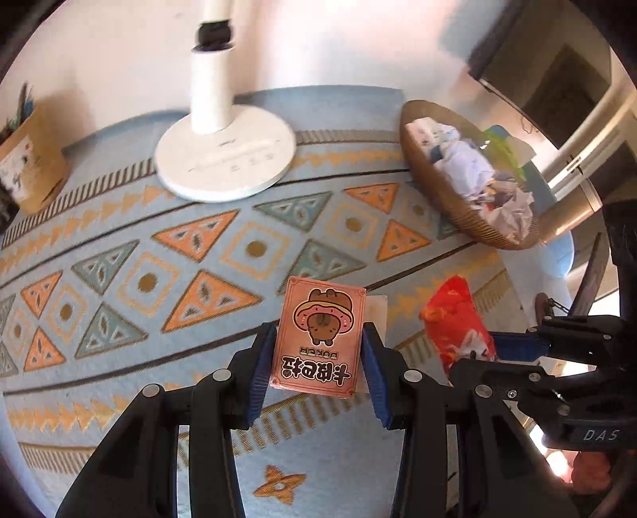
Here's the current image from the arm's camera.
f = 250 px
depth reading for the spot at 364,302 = 12cm
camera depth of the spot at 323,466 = 15cm
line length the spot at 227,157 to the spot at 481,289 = 33cm
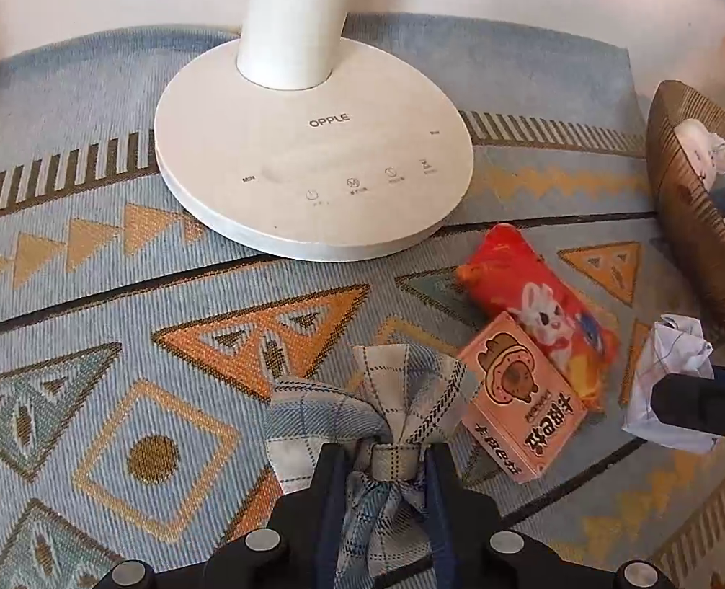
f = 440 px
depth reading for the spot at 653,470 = 18cm
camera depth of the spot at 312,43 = 19cm
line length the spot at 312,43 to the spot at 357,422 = 17cm
